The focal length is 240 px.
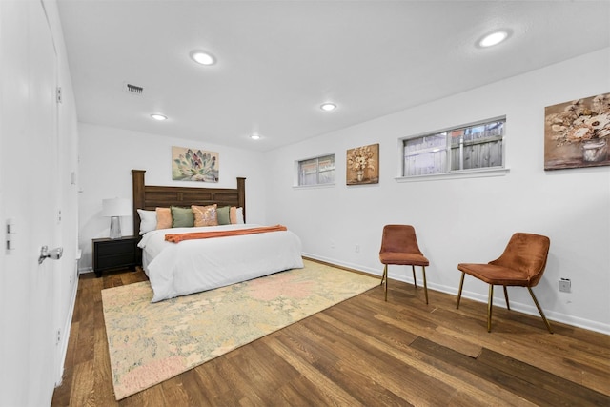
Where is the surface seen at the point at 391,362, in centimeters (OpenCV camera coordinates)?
(60, 111, 170)

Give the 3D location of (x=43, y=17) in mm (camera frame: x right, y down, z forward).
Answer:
(-1229, -873, 1149)

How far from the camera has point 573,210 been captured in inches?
86.6

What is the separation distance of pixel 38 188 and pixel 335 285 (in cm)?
286

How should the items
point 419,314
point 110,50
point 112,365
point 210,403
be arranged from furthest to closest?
point 419,314
point 110,50
point 112,365
point 210,403

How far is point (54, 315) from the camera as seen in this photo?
1.47 m

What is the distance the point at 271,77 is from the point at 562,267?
3.29 meters

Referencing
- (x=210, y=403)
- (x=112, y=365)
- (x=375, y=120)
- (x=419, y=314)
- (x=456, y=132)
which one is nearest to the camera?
(x=210, y=403)

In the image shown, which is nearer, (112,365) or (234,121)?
(112,365)

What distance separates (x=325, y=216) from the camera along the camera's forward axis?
4473 millimetres

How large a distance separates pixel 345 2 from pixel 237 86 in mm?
1471

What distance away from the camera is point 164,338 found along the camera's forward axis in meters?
1.96

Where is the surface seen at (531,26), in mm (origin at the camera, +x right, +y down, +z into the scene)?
(1652, -1294, 1786)

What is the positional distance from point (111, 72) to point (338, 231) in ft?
11.6

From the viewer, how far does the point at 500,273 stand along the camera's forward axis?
2.20 meters

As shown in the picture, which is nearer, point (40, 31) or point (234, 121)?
point (40, 31)

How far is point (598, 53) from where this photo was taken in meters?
2.07

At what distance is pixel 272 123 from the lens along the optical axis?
3893 millimetres

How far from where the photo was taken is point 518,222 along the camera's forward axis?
2.48m

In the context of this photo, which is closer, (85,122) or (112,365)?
(112,365)

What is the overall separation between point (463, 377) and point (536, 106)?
8.27 feet

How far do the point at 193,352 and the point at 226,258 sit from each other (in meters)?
1.42

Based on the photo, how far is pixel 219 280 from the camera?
3061mm
